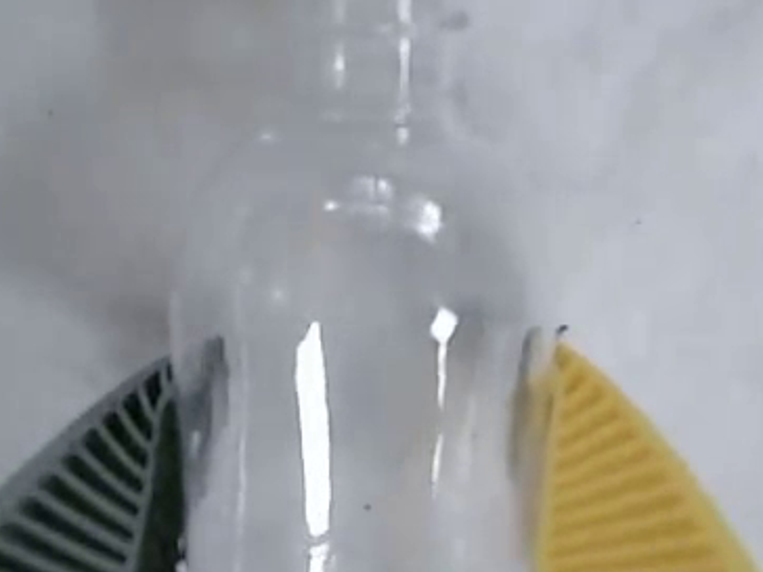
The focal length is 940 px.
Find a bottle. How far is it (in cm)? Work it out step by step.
Position in the image: (355, 271)
Endpoints: (175, 346), (522, 346)
Size in the image = 522 - 175 = 347 px
Physical size ≈ 4.6 cm
Depth = focal length × physical size / size in the image = 940 × 4.6 / 347 = 12.5 cm
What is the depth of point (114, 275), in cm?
12.6
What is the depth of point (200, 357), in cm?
12.4
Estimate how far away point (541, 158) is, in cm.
12.2
